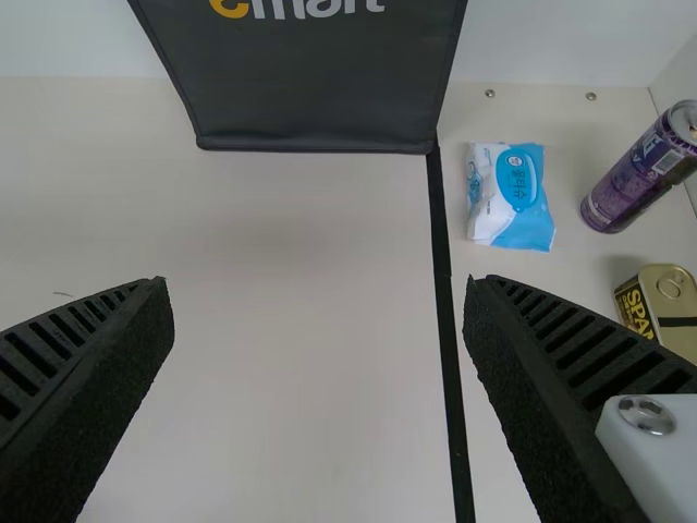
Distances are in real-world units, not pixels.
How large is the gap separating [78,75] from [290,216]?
376 millimetres

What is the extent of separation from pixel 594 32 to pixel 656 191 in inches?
9.75

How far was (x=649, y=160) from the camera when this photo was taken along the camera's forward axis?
0.40 m

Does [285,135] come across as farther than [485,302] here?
Yes

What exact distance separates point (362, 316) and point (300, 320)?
6.5 cm

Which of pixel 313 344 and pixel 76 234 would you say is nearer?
pixel 313 344

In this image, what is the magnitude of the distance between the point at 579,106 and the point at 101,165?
633 mm

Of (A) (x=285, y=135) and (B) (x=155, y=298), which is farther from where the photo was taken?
(A) (x=285, y=135)

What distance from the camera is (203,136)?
524 mm

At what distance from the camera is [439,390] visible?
0.42m

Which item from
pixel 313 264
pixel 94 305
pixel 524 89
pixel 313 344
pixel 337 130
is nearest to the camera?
pixel 94 305

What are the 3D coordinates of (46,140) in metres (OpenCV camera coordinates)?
(-0.386, -0.154, 0.538)

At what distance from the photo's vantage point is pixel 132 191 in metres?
0.51

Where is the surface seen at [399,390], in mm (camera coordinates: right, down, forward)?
(49, 127, 419)

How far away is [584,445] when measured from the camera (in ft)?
0.21

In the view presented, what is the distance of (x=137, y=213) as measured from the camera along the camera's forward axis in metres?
0.50

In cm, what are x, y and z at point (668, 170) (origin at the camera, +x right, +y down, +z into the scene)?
(29.4, -8.3, 39.0)

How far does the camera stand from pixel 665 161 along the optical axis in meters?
0.38

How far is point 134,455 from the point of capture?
39.0 cm

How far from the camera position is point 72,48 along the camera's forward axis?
54.5cm

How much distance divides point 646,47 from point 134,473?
0.76 m

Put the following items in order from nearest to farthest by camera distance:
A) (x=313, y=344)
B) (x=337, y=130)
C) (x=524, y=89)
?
(x=313, y=344) → (x=337, y=130) → (x=524, y=89)

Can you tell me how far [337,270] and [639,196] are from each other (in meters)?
0.32
